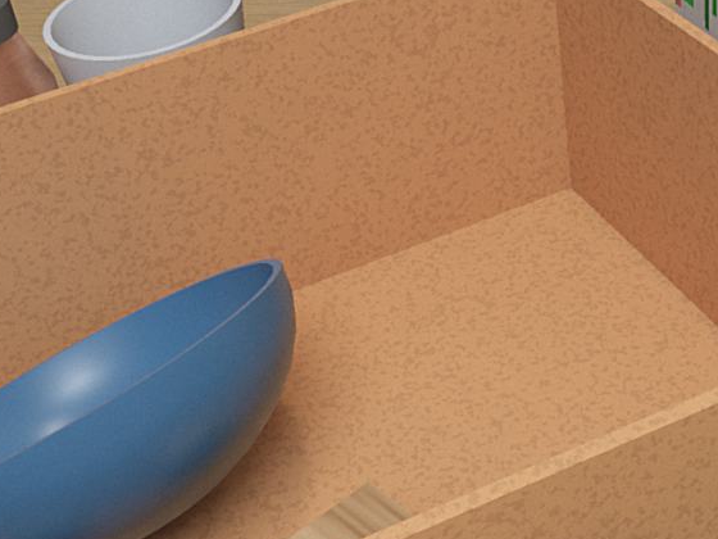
In camera coordinates, the bowl at <101, 452> has a depth of forty centimetres.
The spot at pixel <395, 410> appears at a camera distance of fifty-two centimetres.
When the spot at pixel <546, 205> and the spot at pixel <218, 436> are compared by camera distance, the farther is the spot at pixel <546, 205>.
The camera's distance to the spot at pixel <666, 493> comes out to thirty-four centimetres.
The straight-line distance between the spot at pixel <318, 498> and the spot at pixel <395, 410> is five centimetres.
Seen from the camera, of the spot at pixel <318, 498> and the spot at pixel <26, 22> the further one is the spot at pixel <26, 22>.
The distance from the camera to the spot at pixel <449, 3> is fifty-five centimetres.
